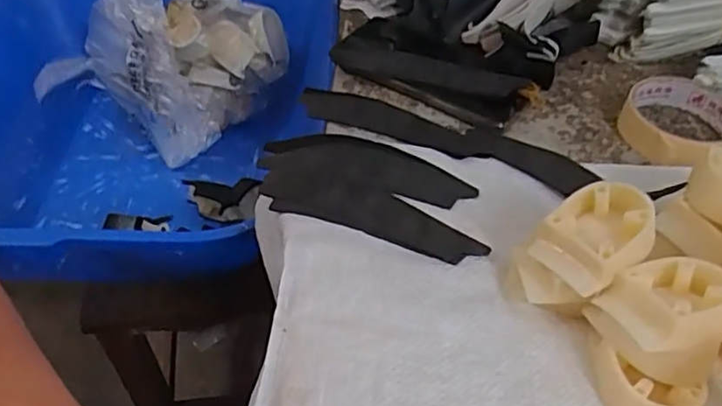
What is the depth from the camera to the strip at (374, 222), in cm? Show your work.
Opposite edges: (263, 181), (490, 249)
Actual size across the view ~ 15.6 cm
Size in pixels = sqrt((490 - 263)**2 + (249 - 181)**2) = 237 px
Focal length ~ 600 px
Depth = focal length * actual size / size in pixels = 600 * 15.6 / 237 = 39.5 cm
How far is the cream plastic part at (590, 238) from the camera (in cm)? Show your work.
Opposite edges: (523, 294), (648, 195)
Actual size across the view ~ 9.0 cm
Size in pixels = sqrt((648 - 523)**2 + (294 - 195)**2) = 159 px
Depth = focal length * actual size / size in pixels = 600 * 9.0 / 159 = 34.0 cm
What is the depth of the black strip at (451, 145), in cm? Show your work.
Opposite edges: (302, 93), (591, 183)
Actual size across the view ~ 22.4 cm
Size in pixels = sqrt((591 - 302)**2 + (183 - 93)**2) = 303 px
Depth = focal length * actual size / size in pixels = 600 * 22.4 / 303 = 44.4 cm
